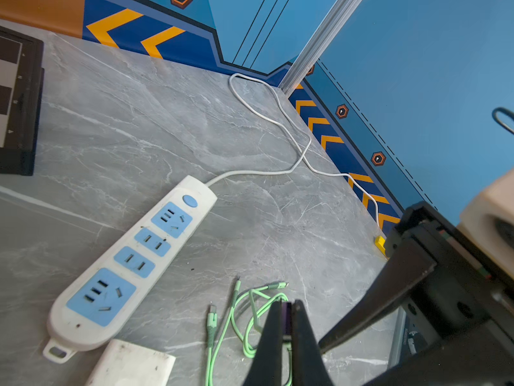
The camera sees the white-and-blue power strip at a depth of 20 cm.
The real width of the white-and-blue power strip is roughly 5 cm.
